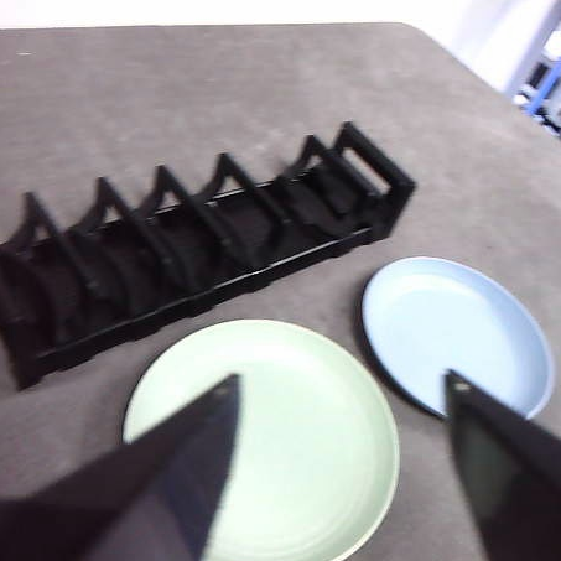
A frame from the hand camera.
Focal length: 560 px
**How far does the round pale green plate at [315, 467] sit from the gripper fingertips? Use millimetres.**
314 mm

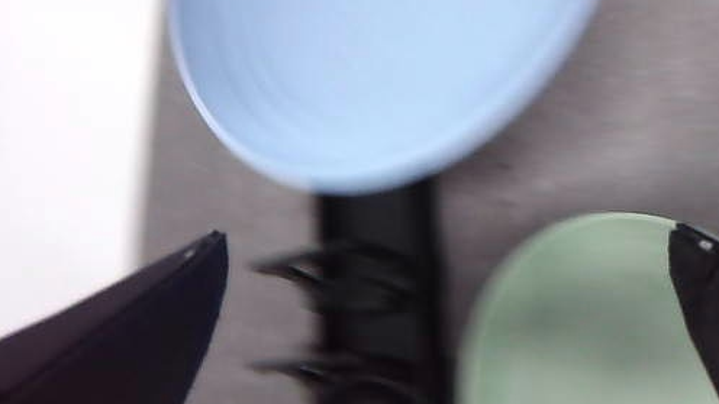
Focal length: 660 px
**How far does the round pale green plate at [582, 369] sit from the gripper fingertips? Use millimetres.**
262 mm

